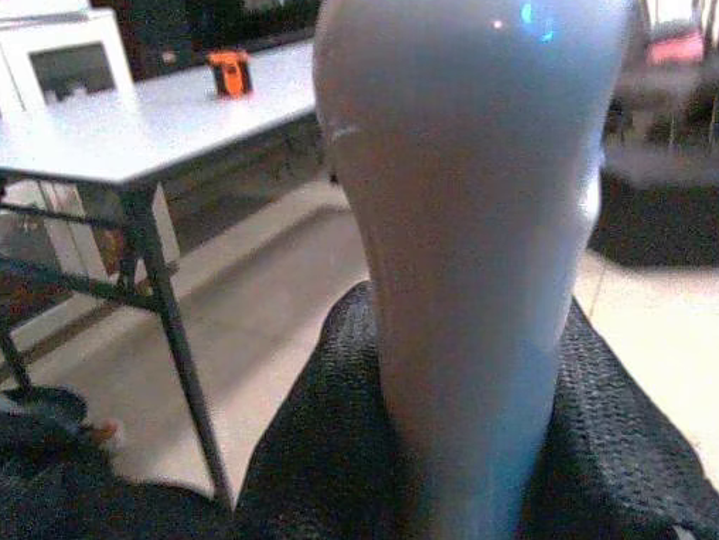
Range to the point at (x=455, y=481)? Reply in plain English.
Close to 6.3 centimeters.

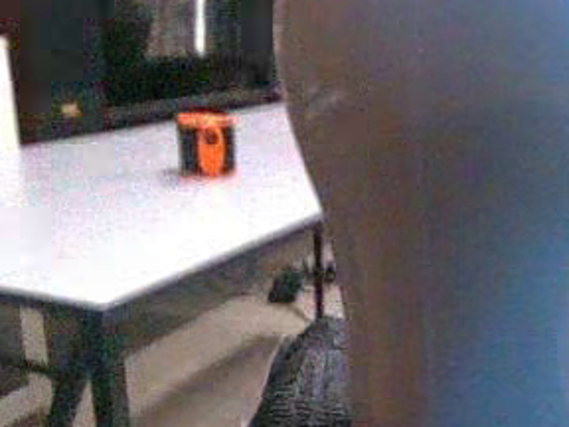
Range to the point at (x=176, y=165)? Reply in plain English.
Close to 117.5 centimeters.

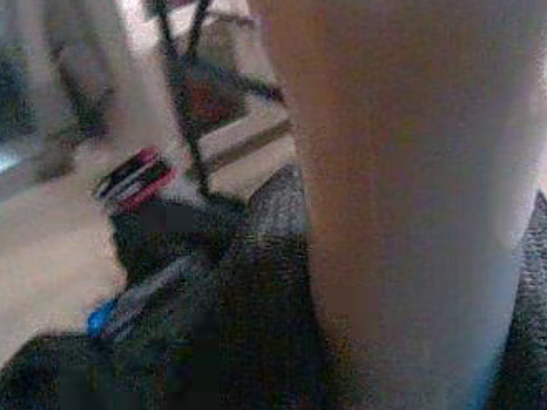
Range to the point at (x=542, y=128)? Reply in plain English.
Close to 5.7 centimeters.

